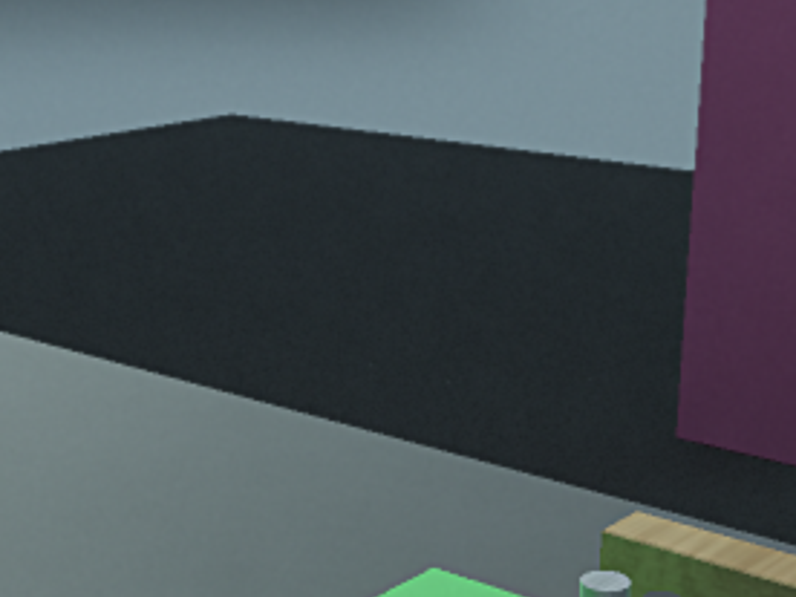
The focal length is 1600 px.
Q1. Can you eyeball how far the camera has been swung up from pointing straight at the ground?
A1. Roughly 76 degrees

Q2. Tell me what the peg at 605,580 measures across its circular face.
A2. Roughly 0.014 m

